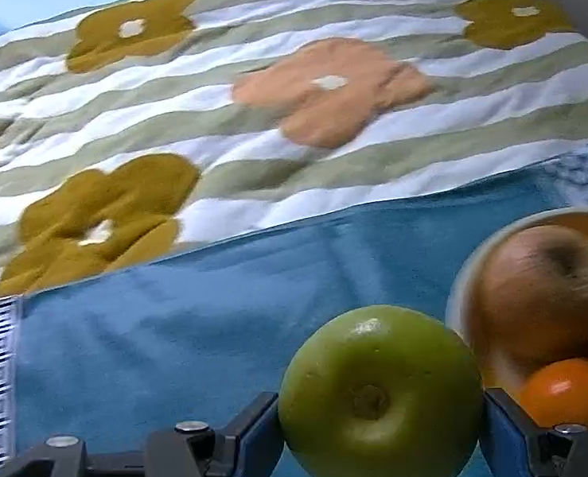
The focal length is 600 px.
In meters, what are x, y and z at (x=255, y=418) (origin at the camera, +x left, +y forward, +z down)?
(0.009, 0.127, 0.040)

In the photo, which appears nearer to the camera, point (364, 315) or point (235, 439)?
point (235, 439)

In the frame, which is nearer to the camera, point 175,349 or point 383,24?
point 175,349

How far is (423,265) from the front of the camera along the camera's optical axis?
0.38 meters

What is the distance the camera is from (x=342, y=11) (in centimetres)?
105.8

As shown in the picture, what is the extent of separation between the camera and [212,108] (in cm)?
87.3

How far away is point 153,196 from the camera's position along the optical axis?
75.5cm

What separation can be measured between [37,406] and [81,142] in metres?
0.62

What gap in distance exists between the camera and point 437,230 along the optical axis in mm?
400

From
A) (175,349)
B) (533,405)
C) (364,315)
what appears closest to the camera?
(364,315)

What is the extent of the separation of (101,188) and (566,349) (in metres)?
0.65

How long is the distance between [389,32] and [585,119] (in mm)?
394

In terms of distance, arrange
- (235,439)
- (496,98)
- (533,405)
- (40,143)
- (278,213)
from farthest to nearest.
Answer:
(40,143) → (496,98) → (278,213) → (533,405) → (235,439)

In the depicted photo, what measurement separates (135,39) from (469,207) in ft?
2.88

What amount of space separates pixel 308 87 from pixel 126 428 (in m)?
0.67

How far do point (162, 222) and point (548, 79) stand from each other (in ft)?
1.99

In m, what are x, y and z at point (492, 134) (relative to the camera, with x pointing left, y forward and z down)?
(-0.271, 0.779, -0.146)

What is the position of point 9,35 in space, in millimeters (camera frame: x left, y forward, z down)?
(650, 1167, -454)

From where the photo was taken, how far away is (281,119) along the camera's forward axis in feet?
2.76

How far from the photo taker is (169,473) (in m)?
0.09

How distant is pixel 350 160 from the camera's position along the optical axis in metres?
0.79

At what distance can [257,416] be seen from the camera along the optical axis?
129 millimetres

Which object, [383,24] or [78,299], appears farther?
[383,24]
